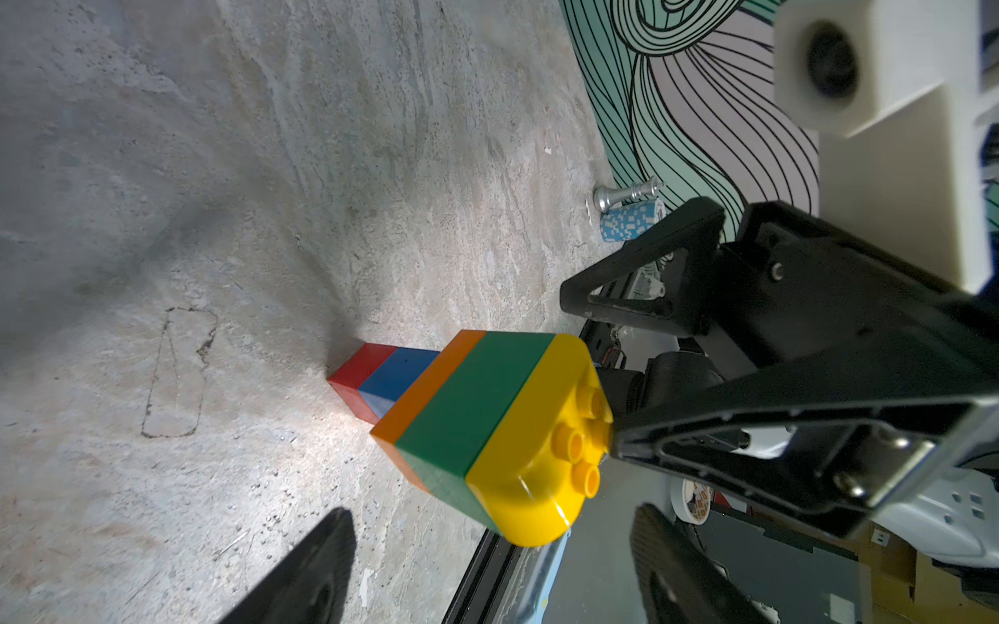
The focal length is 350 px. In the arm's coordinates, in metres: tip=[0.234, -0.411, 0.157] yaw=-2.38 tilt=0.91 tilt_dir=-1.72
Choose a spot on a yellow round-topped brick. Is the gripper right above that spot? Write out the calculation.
Yellow round-topped brick: pixel (532, 477)
Going straight down, the gripper lands at: (462, 501)
Offset right in the image ≈ 0.010 m
Offset up in the image ≈ 0.008 m
Image right, in the arm's axes = (cos(yaw), sin(yaw)) = (cos(-2.38), sin(-2.38)) = (-0.724, -0.690)
Image up, in the arm's axes = (-sin(yaw), cos(yaw)) = (0.690, -0.724)
Move = offset right × image right + offset up × image up = 0.010 × (-0.724, -0.690) + 0.008 × (0.690, -0.724) = (-0.002, -0.013) m
New position = tip + move = (0.234, -0.411) + (-0.002, -0.013) = (0.232, -0.424) m
Length of the move = √((-0.002)² + (-0.013)²) = 0.013 m
Lined up (within 0.02 m)? 0.013 < 0.02, so yes
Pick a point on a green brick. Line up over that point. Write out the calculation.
Green brick: pixel (442, 443)
Going straight down, the gripper lands at: (462, 501)
Offset right in the image ≈ 0.005 m (as if seen from straight overhead; perspective puts the point's pixel left of the landing spot)
Offset up in the image ≈ 0.011 m
Image right, in the arm's axes = (cos(yaw), sin(yaw)) = (cos(-2.38), sin(-2.38)) = (-0.724, -0.690)
Image up, in the arm's axes = (-sin(yaw), cos(yaw)) = (0.690, -0.724)
Move = offset right × image right + offset up × image up = 0.005 × (-0.724, -0.690) + 0.011 × (0.690, -0.724) = (0.004, -0.011) m
New position = tip + move = (0.234, -0.411) + (0.004, -0.011) = (0.238, -0.422) m
Length of the move = √(0.004² + (-0.011)²) = 0.012 m
Already lined up (within 0.02 m)? 0.012 < 0.02, so yes
